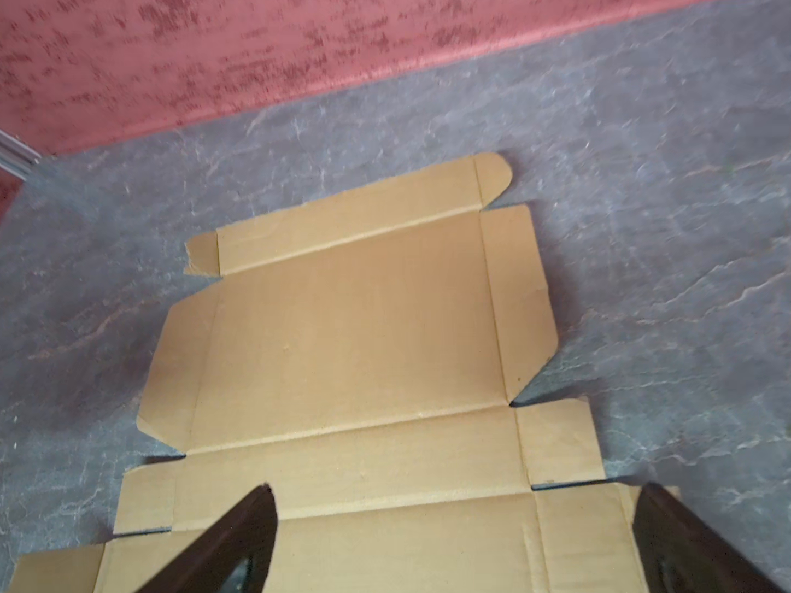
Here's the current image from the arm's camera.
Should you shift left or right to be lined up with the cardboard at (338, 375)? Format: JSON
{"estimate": "left"}
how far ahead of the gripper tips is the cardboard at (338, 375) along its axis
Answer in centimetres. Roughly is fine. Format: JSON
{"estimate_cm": 18}
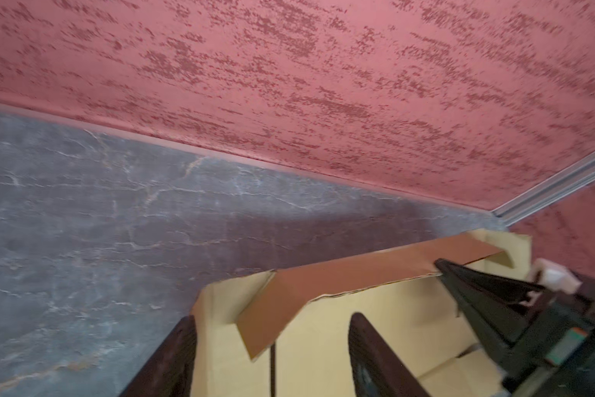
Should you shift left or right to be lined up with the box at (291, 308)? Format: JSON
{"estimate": "right"}
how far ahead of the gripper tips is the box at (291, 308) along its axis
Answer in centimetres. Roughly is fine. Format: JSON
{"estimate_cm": 5}
